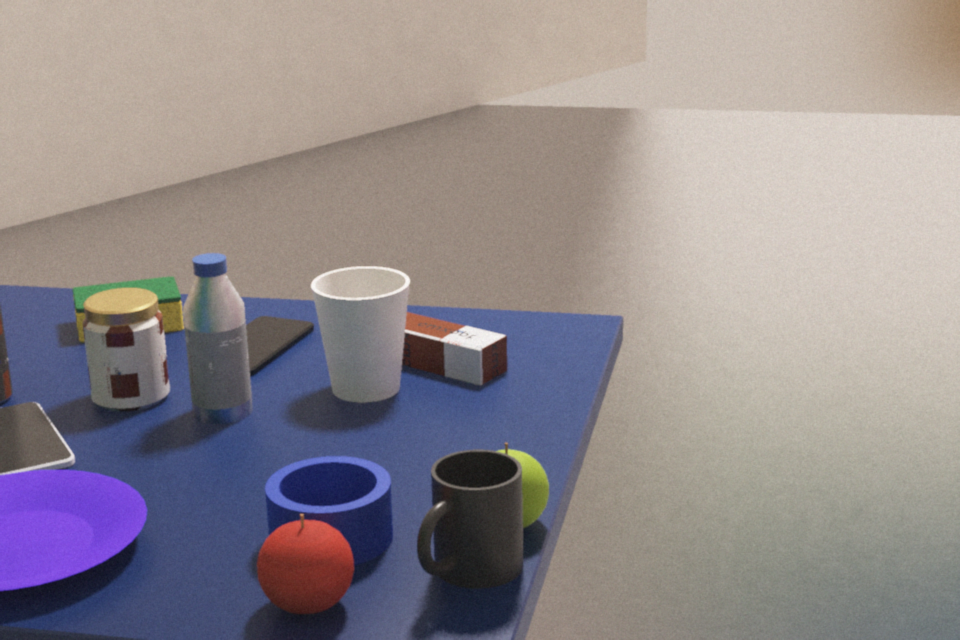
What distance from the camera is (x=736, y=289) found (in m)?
3.883

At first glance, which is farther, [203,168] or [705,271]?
[203,168]

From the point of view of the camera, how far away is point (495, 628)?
1114 millimetres

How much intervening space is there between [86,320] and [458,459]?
1.505 ft

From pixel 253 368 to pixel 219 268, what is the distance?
0.556ft

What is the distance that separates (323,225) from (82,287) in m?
2.771

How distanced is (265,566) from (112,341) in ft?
1.361

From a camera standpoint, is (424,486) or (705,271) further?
(705,271)

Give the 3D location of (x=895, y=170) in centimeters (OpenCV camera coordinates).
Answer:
(127.8, -46.0, 485.6)

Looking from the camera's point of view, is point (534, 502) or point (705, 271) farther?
point (705, 271)

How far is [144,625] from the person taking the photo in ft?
3.702

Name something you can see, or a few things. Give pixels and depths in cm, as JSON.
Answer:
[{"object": "cup", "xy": [362, 330], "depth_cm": 145.5}]

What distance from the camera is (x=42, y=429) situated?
143.0 centimetres

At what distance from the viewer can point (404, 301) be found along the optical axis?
1473 mm

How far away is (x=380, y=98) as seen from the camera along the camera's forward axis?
5.456m

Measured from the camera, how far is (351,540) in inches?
47.00

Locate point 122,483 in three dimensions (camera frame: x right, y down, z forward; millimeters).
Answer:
(-294, 134, 1297)

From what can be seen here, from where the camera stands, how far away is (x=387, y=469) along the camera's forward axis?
135.5cm
